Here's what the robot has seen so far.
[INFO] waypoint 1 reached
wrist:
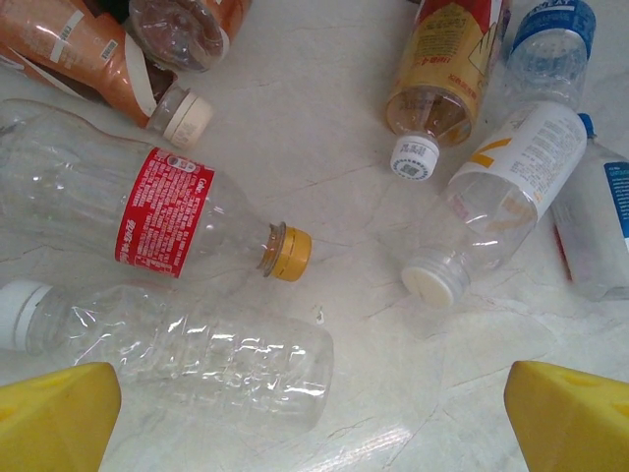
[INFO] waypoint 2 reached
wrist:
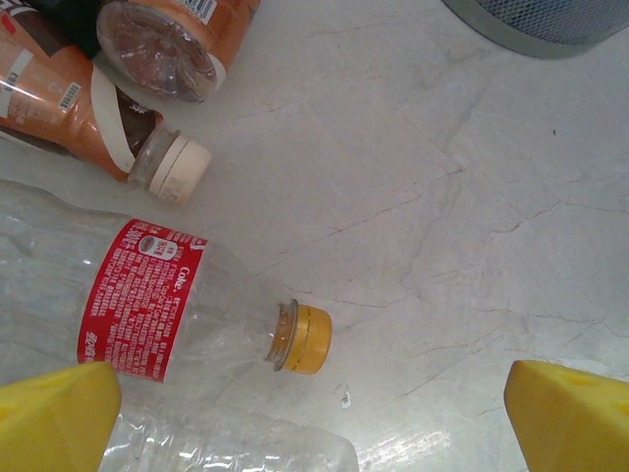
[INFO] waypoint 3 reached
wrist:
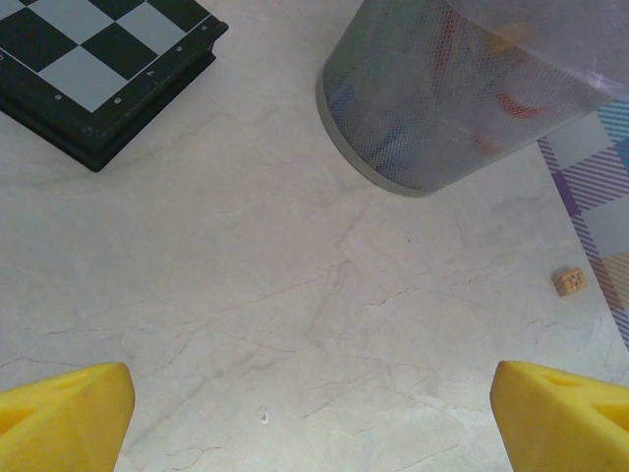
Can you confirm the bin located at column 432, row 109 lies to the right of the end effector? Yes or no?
yes

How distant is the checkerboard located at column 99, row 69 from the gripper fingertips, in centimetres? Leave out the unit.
28.7

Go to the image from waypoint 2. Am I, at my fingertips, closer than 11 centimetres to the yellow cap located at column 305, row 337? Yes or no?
yes

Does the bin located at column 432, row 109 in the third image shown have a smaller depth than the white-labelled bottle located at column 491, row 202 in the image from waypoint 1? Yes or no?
no

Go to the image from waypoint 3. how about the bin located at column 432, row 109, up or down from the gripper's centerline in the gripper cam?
up

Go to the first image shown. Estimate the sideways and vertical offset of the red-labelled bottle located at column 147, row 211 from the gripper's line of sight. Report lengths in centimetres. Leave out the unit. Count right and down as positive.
[-7.2, -0.8]

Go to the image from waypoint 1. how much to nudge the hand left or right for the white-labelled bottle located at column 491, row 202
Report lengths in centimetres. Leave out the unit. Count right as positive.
+12.1

